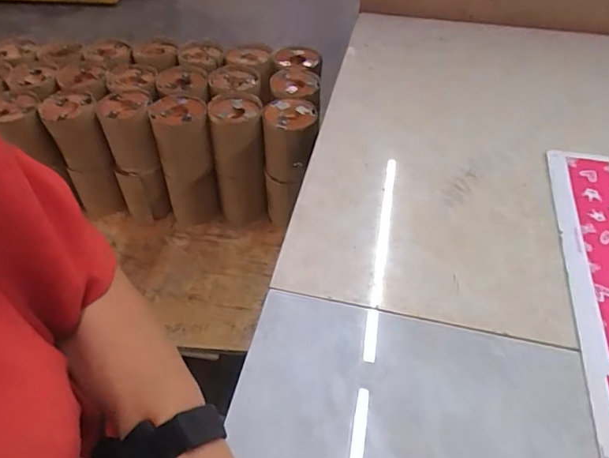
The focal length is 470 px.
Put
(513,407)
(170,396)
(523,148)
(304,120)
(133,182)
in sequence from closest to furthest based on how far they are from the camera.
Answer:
(170,396), (513,407), (523,148), (304,120), (133,182)

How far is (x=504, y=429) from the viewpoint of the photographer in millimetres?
359

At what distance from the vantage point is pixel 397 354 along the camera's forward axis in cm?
39.9

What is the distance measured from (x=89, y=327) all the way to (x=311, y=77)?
60.8cm

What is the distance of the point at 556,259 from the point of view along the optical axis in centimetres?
47.3

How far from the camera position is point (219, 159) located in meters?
0.757

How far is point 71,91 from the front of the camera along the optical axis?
2.535 ft

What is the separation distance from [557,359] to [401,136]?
0.318 meters

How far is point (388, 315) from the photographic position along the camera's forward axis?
1.392ft

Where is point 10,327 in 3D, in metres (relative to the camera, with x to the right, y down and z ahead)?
(-0.143, 0.048, 0.225)

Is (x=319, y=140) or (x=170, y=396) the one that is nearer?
(x=170, y=396)

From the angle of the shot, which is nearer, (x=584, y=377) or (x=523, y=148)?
(x=584, y=377)

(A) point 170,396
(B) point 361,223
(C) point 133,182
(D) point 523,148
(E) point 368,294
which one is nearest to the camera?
(A) point 170,396

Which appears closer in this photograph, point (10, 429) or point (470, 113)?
point (10, 429)

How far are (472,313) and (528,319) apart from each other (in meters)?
0.049

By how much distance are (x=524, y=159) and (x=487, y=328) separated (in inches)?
10.03

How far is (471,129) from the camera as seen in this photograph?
0.616m

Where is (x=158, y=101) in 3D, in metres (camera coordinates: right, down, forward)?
(-0.233, -0.203, 0.735)

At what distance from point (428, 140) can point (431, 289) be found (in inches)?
9.14

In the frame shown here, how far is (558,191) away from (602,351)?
19.8 cm

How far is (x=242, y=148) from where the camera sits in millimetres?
737

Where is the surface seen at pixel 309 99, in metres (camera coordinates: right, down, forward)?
(0.008, -0.210, 0.754)

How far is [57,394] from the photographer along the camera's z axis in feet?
0.805
